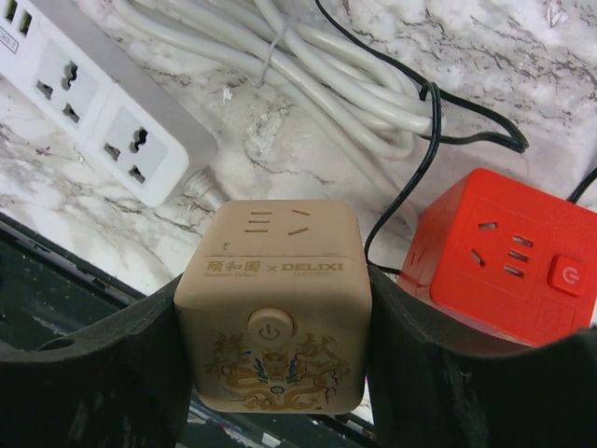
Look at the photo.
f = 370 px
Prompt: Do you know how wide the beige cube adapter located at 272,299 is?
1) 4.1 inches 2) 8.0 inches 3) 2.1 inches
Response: 3)

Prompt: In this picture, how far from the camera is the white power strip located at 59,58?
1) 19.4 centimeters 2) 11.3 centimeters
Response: 1)

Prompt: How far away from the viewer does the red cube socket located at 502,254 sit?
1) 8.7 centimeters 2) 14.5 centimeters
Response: 2)

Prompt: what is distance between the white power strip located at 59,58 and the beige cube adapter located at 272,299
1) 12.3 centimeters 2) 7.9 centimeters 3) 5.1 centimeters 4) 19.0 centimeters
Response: 4)

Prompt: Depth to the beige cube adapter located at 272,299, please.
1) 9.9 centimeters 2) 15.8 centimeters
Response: 1)

